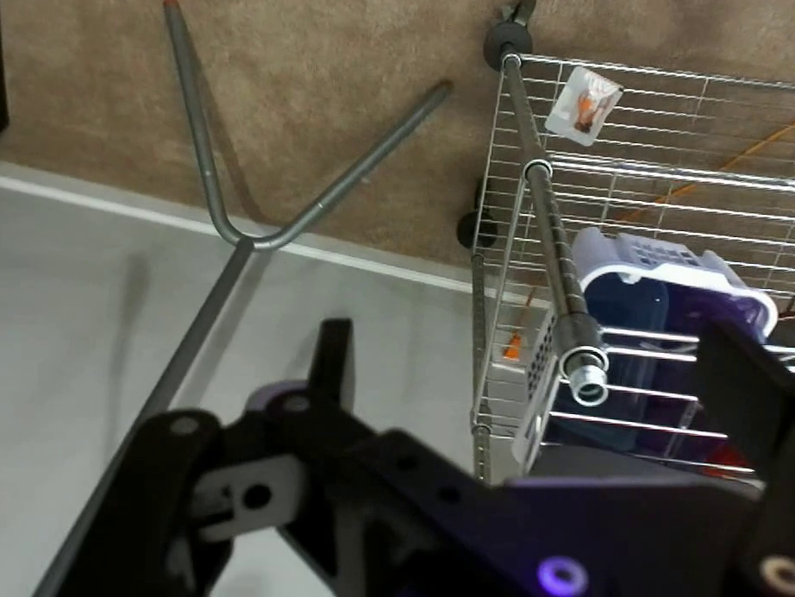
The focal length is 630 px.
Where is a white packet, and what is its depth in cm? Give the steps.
Position in the image: (581, 108)
Edges: (567, 136), (600, 76)
Span in the image = √((600 − 567)² + (136 − 76)²) = 68 px
True span ≈ 11.1 cm
Distance from the camera = focal length × true span ÷ span in the image = 630 × 11.1 ÷ 68 = 102.8 cm
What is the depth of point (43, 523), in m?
0.783
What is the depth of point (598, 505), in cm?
9.2
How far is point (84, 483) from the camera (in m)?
0.841
